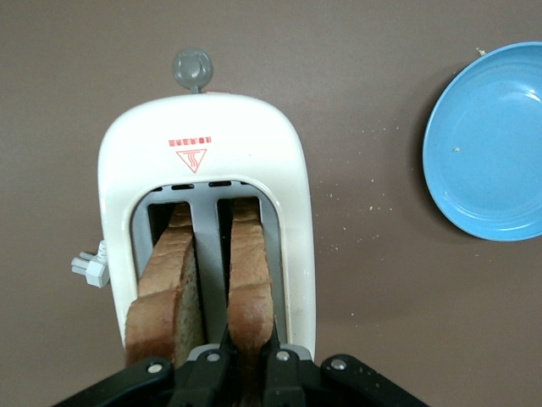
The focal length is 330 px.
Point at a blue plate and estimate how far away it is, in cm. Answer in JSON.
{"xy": [483, 143], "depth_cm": 34.7}
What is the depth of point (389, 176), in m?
0.36
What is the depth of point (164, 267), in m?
0.16
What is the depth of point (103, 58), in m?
0.32
